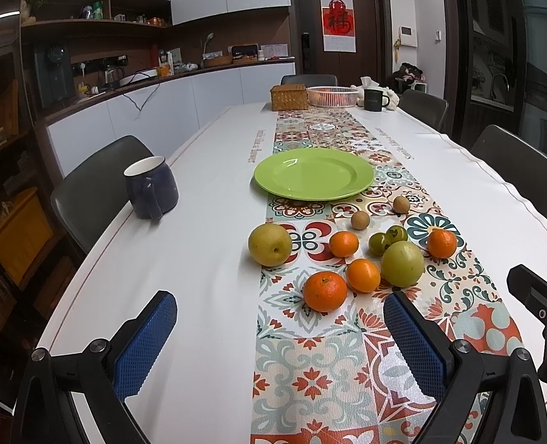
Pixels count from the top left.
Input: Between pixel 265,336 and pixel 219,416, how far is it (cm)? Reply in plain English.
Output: About 8.9 cm apart.
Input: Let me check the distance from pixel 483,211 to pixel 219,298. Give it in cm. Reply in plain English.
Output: The distance is about 45.6 cm.
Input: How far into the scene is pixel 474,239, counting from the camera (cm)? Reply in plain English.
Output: Approximately 28.6 cm.
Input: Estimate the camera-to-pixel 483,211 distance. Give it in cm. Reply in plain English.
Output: About 33.6 cm from the camera.
